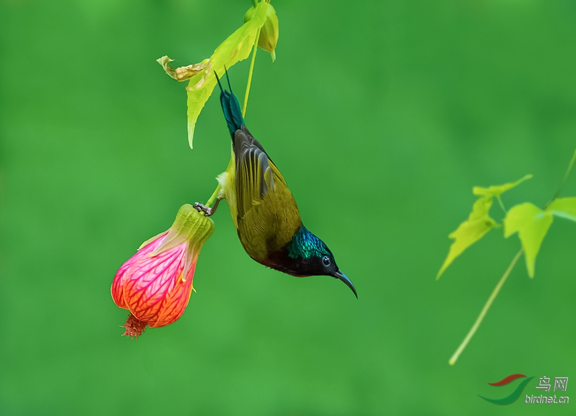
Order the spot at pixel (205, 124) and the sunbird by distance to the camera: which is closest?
The sunbird.
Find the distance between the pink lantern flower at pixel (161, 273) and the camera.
About 280mm.
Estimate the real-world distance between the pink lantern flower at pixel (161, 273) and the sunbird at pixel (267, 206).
approx 48mm
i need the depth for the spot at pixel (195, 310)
361mm.
